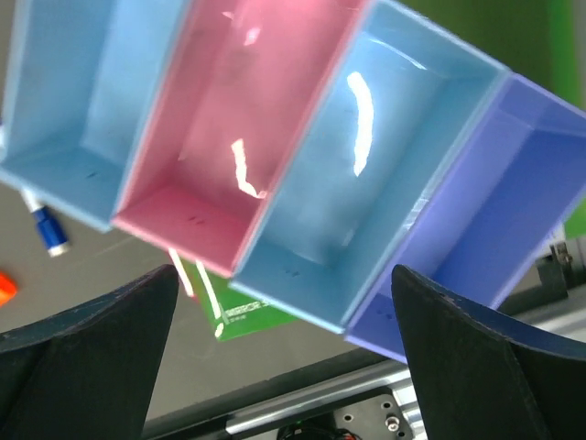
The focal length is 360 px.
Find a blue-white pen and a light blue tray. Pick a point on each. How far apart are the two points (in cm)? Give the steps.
Blue-white pen: at (49, 229), depth ≈ 29.2 cm
Light blue tray: at (412, 89), depth ≈ 23.9 cm
Gap across the image ≈ 29.6 cm
Depth gap = 29.2 − 23.9 = 5.3 cm
Distance = √(gap across the image² + depth gap²) = √(29.6² + 5.3²) = 30.1 cm
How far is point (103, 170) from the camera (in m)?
0.251
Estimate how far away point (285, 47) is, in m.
0.232
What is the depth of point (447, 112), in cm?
21.1
